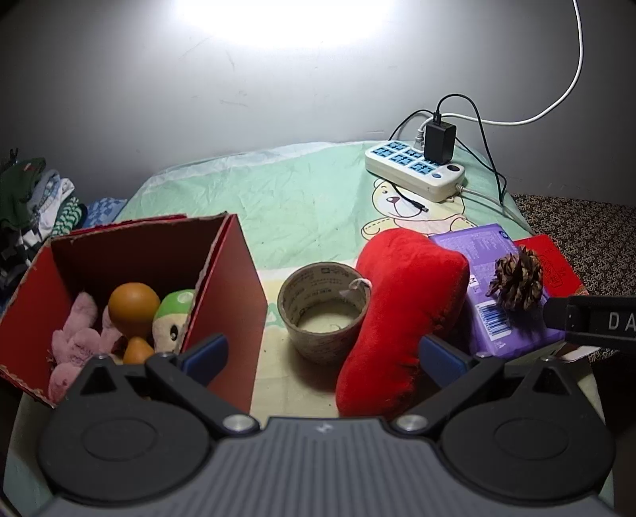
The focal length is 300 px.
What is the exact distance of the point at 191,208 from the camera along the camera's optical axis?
47.5cm

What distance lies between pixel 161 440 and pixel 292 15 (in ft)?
1.91

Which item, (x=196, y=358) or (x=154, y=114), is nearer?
(x=196, y=358)

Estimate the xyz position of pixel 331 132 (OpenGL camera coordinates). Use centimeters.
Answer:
(0.5, 26.5, -55.4)

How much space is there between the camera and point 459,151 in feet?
1.70

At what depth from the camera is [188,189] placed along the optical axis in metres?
0.52

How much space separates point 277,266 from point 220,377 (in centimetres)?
18.7

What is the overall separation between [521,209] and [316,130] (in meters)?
0.50

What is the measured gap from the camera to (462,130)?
20.74 inches

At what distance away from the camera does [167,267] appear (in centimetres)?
26.5

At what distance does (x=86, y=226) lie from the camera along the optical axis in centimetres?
51.1

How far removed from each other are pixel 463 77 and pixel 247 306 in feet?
1.82

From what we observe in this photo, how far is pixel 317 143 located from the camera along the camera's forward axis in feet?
1.83

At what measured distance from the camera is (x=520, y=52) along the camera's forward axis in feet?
1.25

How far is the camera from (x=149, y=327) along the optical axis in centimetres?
23.2

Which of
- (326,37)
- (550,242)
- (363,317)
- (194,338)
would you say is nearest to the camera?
(194,338)

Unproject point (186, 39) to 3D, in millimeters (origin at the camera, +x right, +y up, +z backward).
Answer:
(-274, 433, -394)

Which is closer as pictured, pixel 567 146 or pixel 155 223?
pixel 155 223

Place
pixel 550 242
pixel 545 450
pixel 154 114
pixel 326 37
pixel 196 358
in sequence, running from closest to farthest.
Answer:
pixel 545 450
pixel 196 358
pixel 550 242
pixel 326 37
pixel 154 114

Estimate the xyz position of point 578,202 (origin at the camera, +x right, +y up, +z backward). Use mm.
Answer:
(698, 173, -591)

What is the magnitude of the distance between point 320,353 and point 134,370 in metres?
0.18

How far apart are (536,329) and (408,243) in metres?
0.13

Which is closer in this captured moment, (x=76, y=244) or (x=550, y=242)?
(x=76, y=244)
